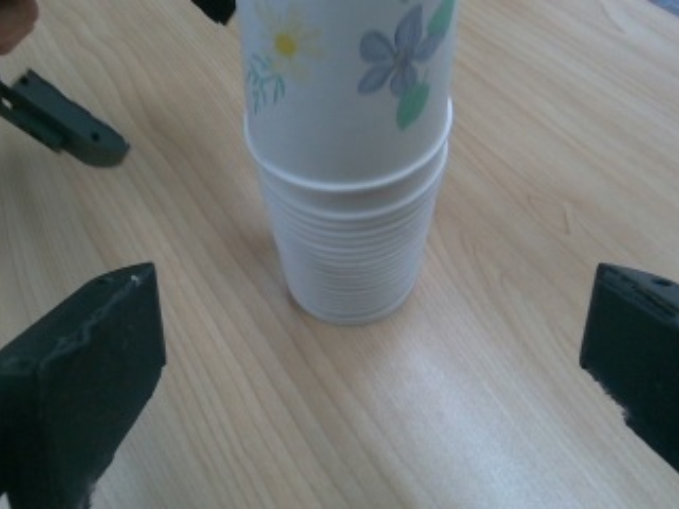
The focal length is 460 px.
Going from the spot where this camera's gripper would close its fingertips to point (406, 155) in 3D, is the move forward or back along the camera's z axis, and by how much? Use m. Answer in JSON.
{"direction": "forward", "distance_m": 0.029}

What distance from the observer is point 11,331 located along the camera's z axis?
0.245 m

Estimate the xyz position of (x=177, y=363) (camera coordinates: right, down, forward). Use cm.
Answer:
(-8.3, 5.6, 23.2)

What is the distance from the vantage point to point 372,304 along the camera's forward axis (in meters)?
0.220

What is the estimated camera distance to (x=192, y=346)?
0.237m

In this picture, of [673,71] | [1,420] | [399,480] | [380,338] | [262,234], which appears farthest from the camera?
[673,71]

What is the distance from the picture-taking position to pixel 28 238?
276mm

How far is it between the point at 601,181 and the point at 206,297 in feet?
0.792

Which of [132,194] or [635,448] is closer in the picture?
[635,448]

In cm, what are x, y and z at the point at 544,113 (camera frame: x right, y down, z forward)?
(13.6, -9.4, 30.9)

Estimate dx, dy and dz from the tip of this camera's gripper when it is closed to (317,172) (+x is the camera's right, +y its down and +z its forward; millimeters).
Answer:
(-13, -31, 28)

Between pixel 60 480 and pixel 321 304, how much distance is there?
16.4 cm

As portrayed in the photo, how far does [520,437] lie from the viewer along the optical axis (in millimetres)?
209

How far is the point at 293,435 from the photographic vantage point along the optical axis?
213mm

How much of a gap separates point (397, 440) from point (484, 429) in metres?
0.040

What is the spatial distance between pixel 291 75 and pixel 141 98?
0.869 feet

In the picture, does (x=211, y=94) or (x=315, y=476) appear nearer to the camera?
(x=315, y=476)

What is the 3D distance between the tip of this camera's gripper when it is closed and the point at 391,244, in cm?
6.7

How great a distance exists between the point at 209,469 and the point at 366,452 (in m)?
0.072

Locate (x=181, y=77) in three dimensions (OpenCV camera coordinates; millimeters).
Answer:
(-119, -134, 345)

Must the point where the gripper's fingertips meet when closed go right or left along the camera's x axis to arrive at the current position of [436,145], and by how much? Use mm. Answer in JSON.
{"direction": "right", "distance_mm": 25}

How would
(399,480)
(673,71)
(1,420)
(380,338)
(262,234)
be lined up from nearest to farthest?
(1,420), (399,480), (380,338), (262,234), (673,71)

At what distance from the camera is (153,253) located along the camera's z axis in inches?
10.50

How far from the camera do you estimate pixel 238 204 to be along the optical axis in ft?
0.924

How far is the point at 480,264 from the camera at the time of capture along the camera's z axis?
0.254m

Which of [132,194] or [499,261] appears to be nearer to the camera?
[499,261]

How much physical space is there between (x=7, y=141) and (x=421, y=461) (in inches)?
13.43
